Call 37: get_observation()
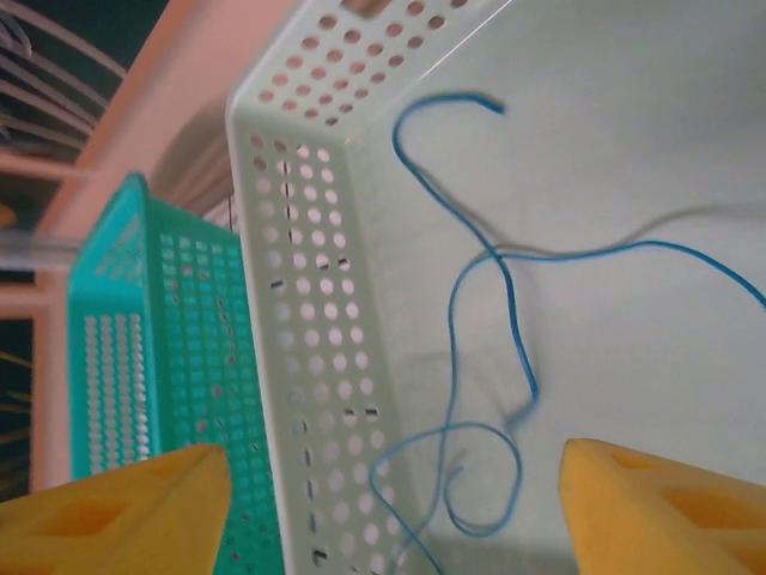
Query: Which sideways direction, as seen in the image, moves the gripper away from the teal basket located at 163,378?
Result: right
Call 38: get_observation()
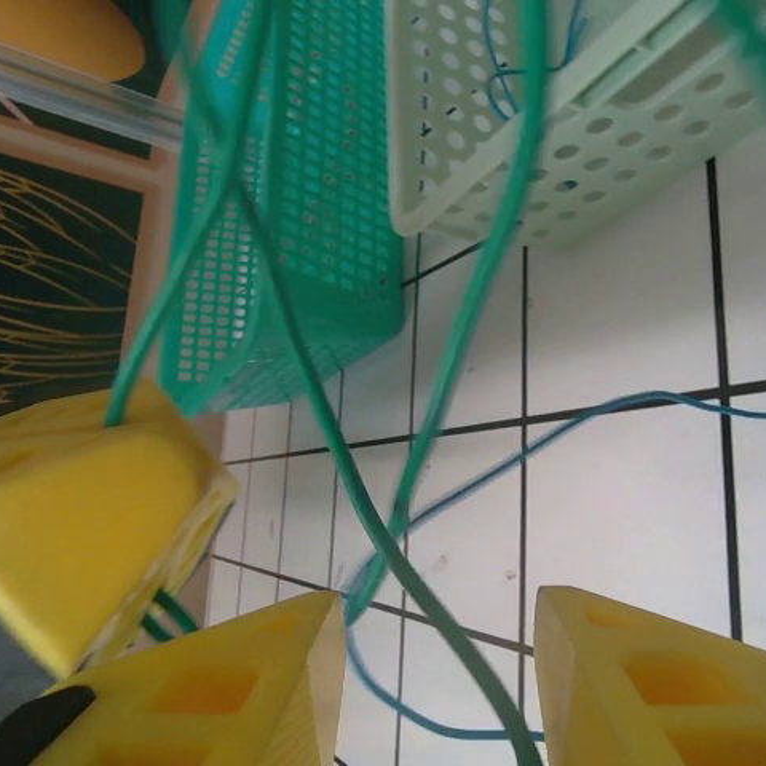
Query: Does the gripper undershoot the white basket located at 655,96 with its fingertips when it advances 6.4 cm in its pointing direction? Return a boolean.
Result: True
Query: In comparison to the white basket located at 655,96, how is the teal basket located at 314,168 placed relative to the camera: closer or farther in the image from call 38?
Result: farther
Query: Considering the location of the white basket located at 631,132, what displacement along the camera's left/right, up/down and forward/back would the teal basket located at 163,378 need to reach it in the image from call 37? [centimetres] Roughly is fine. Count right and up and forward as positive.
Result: (23, 11, -10)
